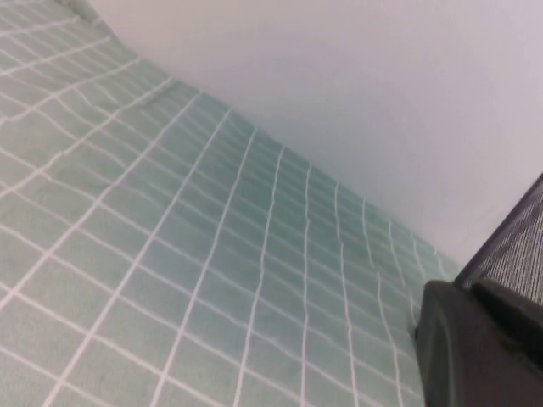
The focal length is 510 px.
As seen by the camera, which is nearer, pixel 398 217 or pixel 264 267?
pixel 264 267

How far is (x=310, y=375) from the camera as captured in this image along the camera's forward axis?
0.384m

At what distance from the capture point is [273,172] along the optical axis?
675 mm

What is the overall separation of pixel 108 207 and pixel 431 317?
348 mm

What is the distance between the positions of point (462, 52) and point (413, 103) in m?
0.089

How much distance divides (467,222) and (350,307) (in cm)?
37.6

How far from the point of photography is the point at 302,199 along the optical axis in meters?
0.657

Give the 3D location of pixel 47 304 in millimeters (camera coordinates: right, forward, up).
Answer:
(-127, 299, -55)

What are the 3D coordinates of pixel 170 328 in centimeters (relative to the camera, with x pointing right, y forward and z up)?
(-6.5, 33.9, -7.8)

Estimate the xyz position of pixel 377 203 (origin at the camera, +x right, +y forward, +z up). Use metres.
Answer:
(0.169, 0.795, 0.010)

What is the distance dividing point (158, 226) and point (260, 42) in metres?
0.391

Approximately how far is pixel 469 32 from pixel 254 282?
1.548ft

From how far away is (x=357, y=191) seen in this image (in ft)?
2.593

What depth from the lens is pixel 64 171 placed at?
414 millimetres

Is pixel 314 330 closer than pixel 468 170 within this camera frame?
Yes

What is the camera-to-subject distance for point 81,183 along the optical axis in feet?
1.362

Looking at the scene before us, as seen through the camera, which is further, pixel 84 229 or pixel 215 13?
pixel 215 13

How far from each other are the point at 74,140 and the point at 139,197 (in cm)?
8.3

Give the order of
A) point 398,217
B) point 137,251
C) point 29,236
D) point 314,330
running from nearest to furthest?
1. point 29,236
2. point 137,251
3. point 314,330
4. point 398,217

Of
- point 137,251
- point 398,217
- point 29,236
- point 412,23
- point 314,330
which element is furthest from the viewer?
point 398,217

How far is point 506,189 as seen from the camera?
0.766 m

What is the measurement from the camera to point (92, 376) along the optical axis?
0.911ft

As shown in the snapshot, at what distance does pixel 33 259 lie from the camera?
321 mm
